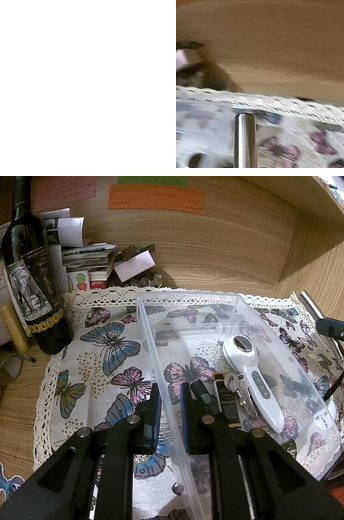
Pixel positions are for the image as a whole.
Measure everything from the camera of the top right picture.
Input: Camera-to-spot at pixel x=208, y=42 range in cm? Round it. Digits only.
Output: 40
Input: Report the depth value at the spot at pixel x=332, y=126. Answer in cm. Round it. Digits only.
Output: 32
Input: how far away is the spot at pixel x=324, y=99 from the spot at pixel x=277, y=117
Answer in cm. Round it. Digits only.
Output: 14
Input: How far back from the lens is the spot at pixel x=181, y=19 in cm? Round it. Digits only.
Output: 38
